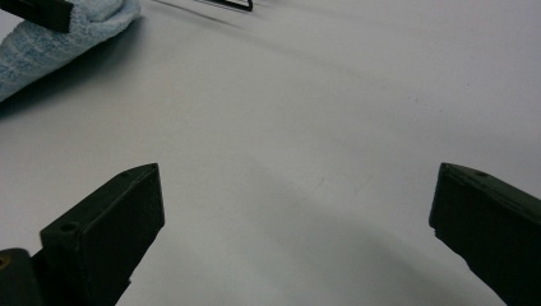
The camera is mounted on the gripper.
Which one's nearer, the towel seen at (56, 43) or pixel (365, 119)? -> Pixel (365, 119).
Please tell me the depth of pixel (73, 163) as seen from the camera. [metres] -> 0.201 metres.
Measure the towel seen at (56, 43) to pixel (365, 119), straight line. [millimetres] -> 244 millimetres.
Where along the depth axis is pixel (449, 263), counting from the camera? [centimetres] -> 11.8 centimetres.
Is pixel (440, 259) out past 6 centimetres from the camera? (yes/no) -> Yes.
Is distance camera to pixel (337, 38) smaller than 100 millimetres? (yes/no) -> No.
